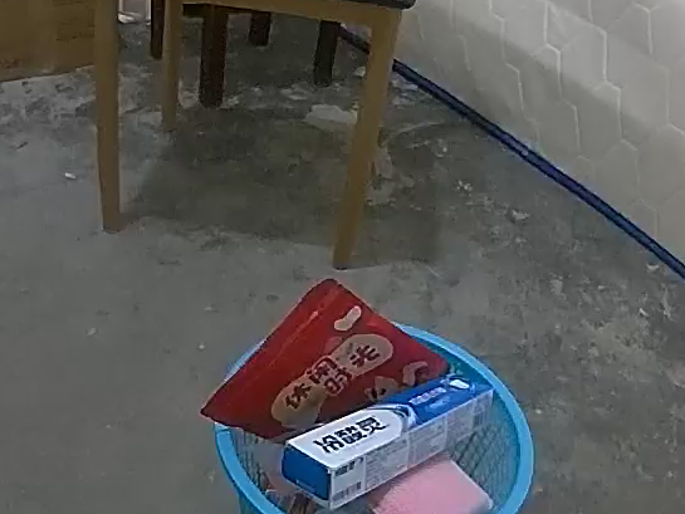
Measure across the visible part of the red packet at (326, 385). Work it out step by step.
True size: about 13.3 cm
Endpoints: (275, 441), (388, 319)
Size in the image = sqrt((388 - 275)^2 + (441 - 319)^2) = 166 px
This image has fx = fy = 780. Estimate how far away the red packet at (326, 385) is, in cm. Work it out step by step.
Distance from the camera = focal length * true size / size in the image = 780 * 13.3 / 166 = 62.5 cm
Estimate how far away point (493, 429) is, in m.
0.65
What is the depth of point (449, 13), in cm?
150.8
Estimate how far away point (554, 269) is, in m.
1.19
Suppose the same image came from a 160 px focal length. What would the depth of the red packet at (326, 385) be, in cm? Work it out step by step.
Distance from the camera = focal length * true size / size in the image = 160 * 13.3 / 166 = 12.8 cm
